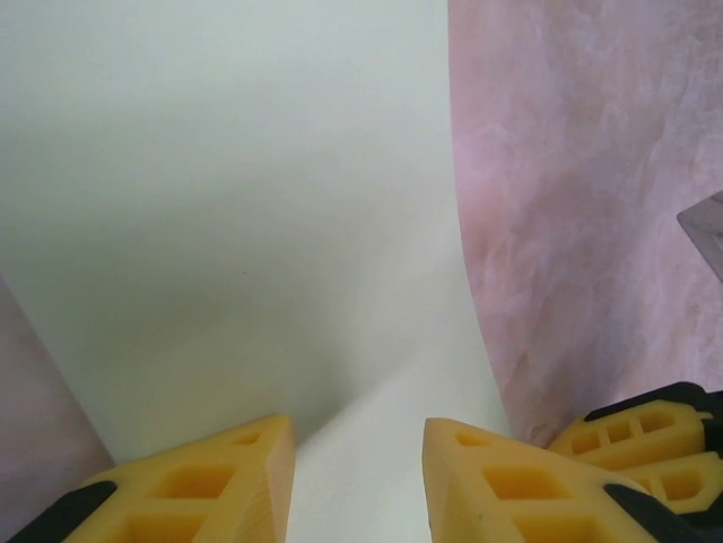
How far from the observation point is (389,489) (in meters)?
0.114

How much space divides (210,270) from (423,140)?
6.6 centimetres

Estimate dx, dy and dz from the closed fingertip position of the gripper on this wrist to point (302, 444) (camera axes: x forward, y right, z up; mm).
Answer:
(4, -12, -3)

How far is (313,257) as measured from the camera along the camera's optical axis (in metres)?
0.097

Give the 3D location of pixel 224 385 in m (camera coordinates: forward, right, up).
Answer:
(0.086, -0.025, -0.021)

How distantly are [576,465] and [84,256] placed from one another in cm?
8.5

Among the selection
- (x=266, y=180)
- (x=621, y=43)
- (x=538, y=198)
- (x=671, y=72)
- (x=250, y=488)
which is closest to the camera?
(x=250, y=488)

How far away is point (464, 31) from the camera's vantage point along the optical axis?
12.4cm

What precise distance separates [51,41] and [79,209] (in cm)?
2.5

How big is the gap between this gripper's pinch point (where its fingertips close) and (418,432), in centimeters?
3.3

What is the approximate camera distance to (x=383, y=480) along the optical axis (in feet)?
0.371

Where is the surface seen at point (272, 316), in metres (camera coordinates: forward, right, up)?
(0.091, -0.017, -0.008)

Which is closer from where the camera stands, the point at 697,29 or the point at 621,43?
the point at 621,43

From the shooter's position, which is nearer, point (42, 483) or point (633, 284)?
point (42, 483)

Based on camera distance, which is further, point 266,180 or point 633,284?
point 633,284

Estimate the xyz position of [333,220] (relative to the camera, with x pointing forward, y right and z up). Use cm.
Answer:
(9.9, -0.5, 1.2)

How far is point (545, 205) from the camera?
0.154 meters

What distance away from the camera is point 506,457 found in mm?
72

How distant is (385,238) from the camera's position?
0.110 meters

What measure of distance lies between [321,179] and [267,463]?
0.058m

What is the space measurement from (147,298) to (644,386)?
23.7 centimetres

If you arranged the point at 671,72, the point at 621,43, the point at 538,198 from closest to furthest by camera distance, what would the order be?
the point at 538,198, the point at 621,43, the point at 671,72

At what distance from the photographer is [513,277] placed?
14.5 centimetres

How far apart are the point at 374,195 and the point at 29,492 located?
0.281ft

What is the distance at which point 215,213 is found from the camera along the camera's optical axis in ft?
0.271

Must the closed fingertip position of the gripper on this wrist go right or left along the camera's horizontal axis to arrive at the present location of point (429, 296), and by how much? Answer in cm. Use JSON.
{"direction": "right", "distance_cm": 2.0}

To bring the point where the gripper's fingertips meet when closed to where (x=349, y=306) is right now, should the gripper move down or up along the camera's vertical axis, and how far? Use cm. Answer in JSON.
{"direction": "up", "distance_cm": 2.7}
